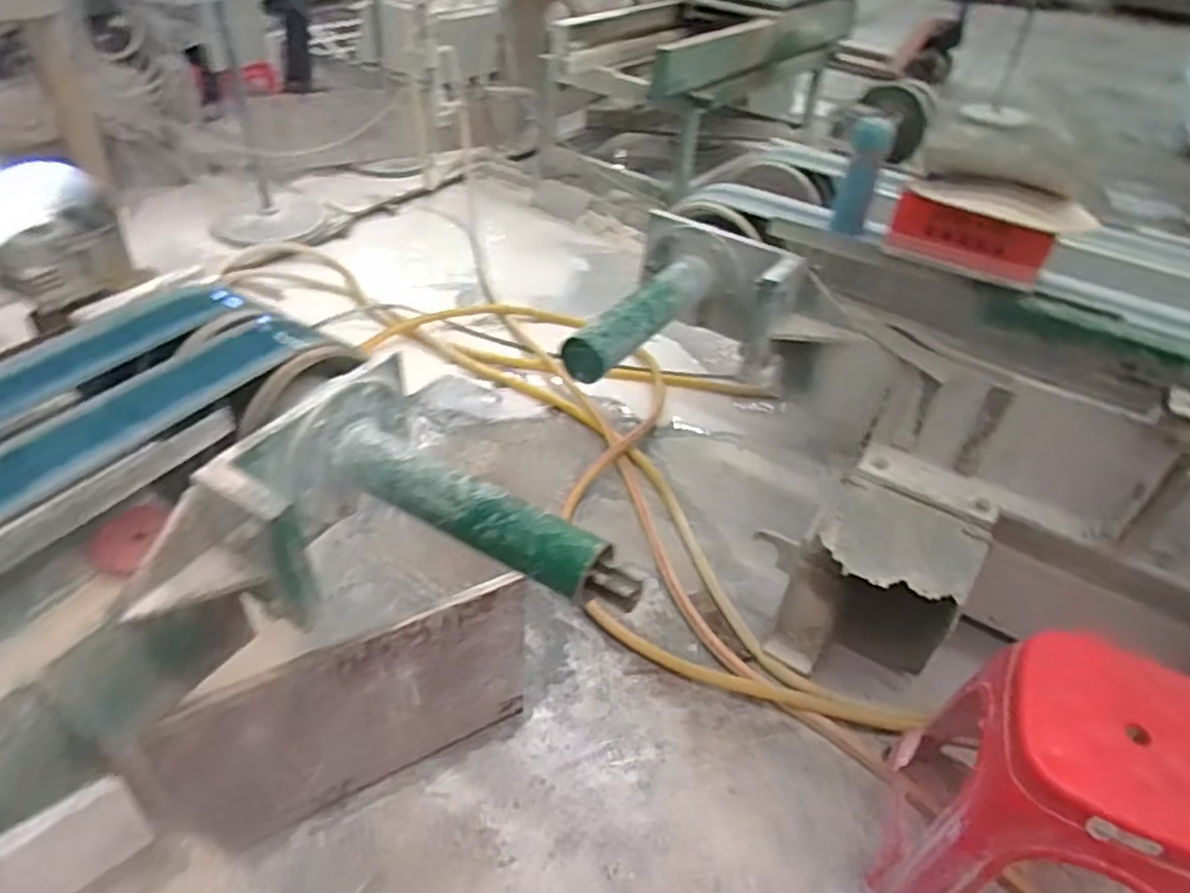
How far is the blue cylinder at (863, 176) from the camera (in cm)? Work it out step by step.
Endpoints: (879, 115), (843, 235)
Real span ≈ 22.4 cm
Apparent span = √((879 − 843)² + (235 − 115)²) = 125 px
Focal length ≈ 740 px
Distance = focal length × real span / apparent span = 740 × 22.4 / 125 = 132.6 cm
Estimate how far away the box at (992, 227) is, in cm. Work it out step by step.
Endpoints: (909, 184), (1088, 232)
Real span ≈ 30.2 cm
Apparent span = √((1088 − 909)² + (232 − 184)²) = 185 px
Distance = focal length × real span / apparent span = 740 × 30.2 / 185 = 120.8 cm
